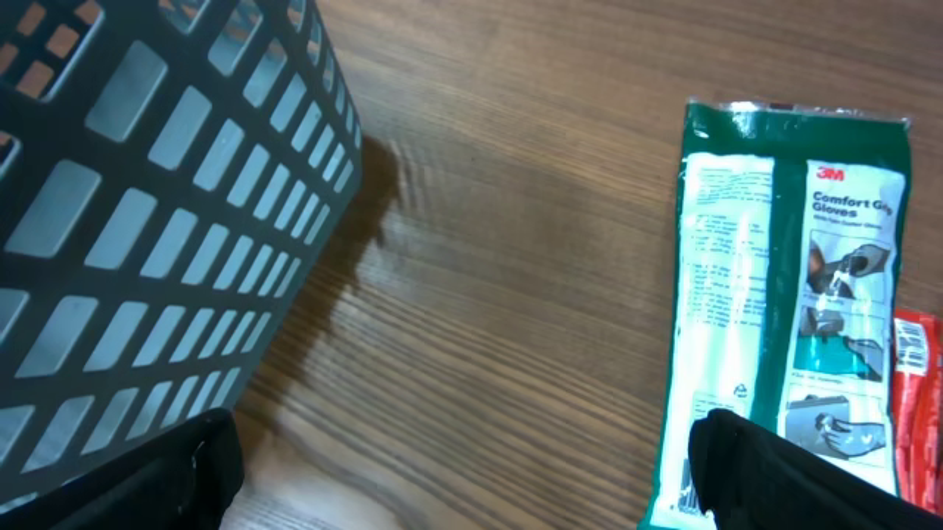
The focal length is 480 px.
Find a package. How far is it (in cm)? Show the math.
Pixel: (793, 175)
Endpoints: (675, 314), (890, 324)
Size in pixels = sqrt((890 - 675)^2 + (324 - 314)^2) = 215 px
Physical size ≈ 12.5 cm
Distance = focal length * physical size / size in pixels = 480 * 12.5 / 215 = 27.9 cm
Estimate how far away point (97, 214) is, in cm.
13.6
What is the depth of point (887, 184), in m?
0.295
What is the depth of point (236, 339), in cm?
25.5
